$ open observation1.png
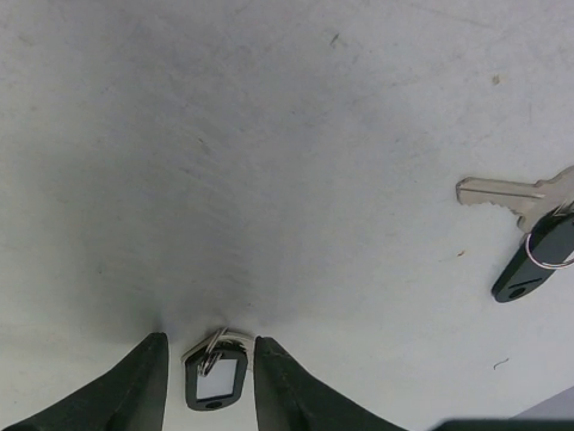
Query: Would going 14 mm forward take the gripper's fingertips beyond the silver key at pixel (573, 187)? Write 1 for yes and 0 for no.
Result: 0
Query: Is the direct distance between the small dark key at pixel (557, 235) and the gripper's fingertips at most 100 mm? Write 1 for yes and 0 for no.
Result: 0
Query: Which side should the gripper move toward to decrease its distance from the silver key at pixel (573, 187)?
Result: Right
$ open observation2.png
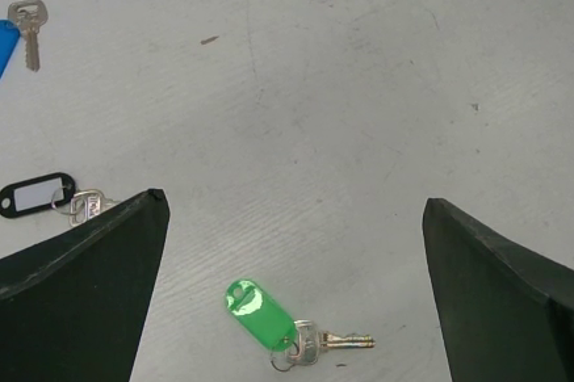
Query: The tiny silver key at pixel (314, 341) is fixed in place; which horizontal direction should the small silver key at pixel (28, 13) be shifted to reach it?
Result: Right
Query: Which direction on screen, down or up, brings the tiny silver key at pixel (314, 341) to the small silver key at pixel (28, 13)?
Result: Up
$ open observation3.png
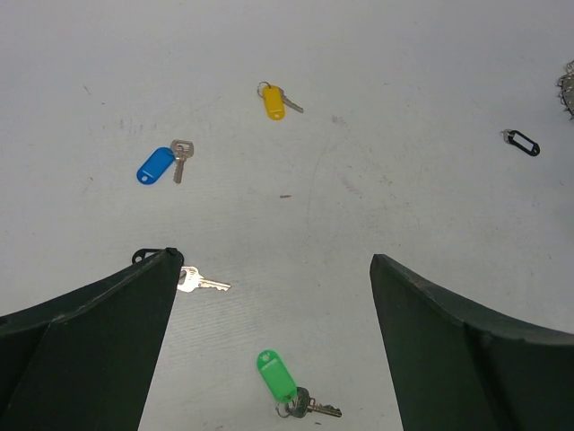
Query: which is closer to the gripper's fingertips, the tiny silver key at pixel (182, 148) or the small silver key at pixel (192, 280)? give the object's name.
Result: The small silver key
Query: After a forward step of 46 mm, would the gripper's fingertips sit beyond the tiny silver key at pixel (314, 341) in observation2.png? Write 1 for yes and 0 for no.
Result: 1
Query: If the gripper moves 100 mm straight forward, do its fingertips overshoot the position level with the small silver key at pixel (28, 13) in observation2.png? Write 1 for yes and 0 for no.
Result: 0
